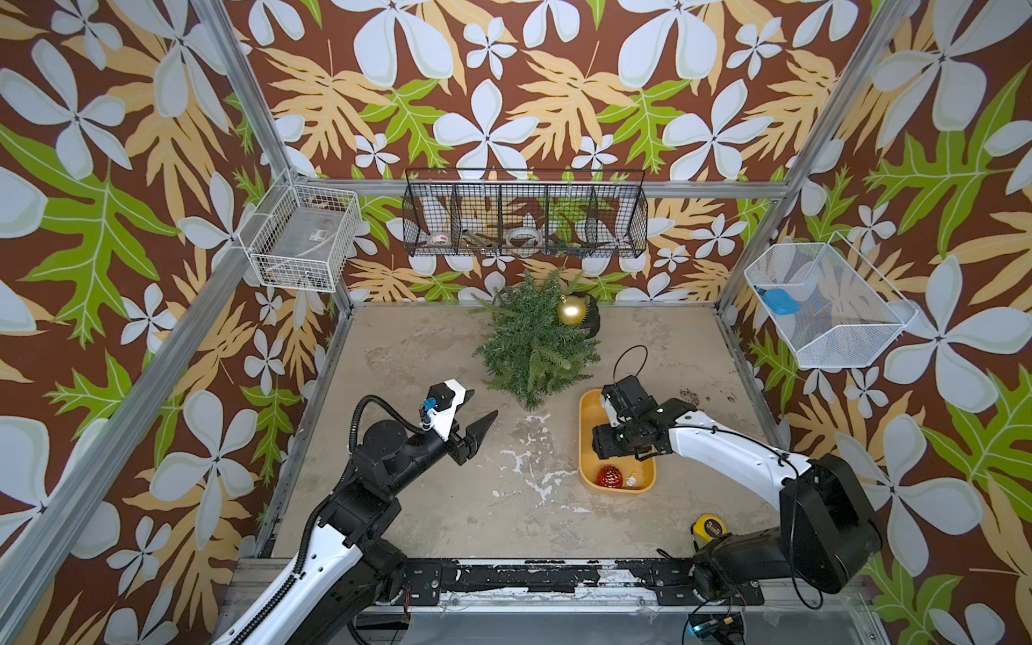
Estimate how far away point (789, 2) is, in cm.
69.5
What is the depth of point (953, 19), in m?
0.61
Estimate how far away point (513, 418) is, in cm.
98.8
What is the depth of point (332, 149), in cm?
89.4
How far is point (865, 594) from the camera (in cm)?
74.5
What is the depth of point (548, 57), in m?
0.75
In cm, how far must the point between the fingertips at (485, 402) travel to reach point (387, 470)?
20.8
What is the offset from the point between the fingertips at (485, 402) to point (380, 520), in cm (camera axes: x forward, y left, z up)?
-15.3, 13.1, -13.6
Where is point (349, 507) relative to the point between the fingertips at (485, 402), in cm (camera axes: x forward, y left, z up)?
-15.2, 17.3, -11.9
